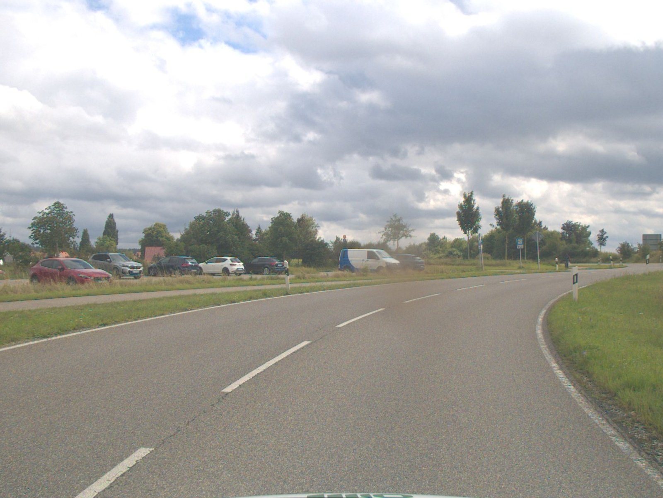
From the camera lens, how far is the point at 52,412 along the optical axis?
233 inches

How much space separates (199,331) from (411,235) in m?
64.4

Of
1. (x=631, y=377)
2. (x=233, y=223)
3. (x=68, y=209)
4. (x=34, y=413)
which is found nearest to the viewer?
(x=34, y=413)

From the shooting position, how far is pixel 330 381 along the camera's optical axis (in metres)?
7.66

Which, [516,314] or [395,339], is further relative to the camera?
[516,314]

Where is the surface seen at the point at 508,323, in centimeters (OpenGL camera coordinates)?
(368, -148, -1398)

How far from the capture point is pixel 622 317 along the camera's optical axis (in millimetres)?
15232

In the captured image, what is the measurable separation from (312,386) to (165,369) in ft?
6.52

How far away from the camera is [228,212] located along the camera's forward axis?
2348 inches

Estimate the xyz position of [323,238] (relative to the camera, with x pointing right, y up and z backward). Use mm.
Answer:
(-891, 1057, -73107)

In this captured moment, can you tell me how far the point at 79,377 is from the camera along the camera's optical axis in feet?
25.0

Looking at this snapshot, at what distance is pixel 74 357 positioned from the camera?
865 cm

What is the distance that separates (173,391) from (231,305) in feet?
31.6

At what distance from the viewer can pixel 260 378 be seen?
775 centimetres

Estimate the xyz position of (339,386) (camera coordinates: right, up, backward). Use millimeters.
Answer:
(88, -1444, -7379)

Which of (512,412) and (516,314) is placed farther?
(516,314)

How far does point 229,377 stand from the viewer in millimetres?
7777

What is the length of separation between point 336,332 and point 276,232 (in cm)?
4904

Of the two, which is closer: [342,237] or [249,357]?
[249,357]

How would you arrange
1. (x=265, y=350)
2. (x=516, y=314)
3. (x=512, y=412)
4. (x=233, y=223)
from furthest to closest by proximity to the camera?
1. (x=233, y=223)
2. (x=516, y=314)
3. (x=265, y=350)
4. (x=512, y=412)

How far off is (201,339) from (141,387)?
3.57 m

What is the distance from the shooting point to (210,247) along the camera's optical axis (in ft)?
185

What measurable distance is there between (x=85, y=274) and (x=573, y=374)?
951 inches
